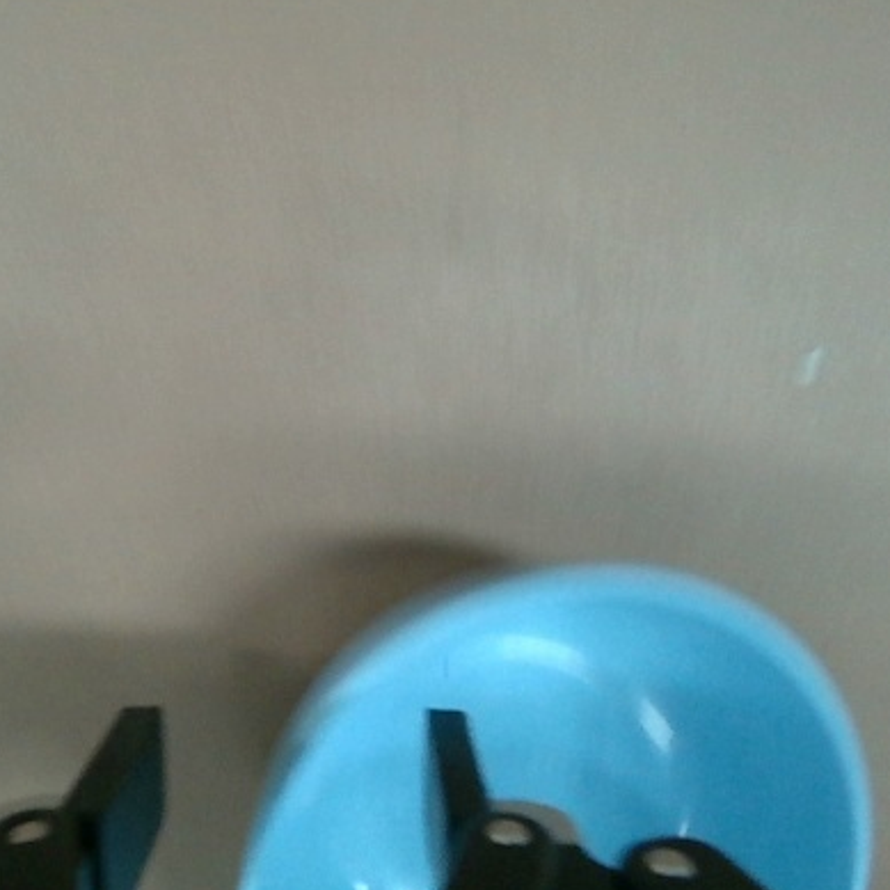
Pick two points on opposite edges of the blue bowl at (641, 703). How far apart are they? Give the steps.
Real size ~ 12.7 cm
Opposite edges: (264, 802), (856, 743)
Size in pixels = sqrt((856 - 264)**2 + (802 - 743)**2) = 595 px
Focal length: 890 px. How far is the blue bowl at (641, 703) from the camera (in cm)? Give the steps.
Distance = focal length * real size / size in pixels = 890 * 12.7 / 595 = 19.0 cm
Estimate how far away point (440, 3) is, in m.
0.197
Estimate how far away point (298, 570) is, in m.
0.209
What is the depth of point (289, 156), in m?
0.196
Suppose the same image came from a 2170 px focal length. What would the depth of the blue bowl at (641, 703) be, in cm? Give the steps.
Distance = focal length * real size / size in pixels = 2170 * 12.7 / 595 = 46.3 cm
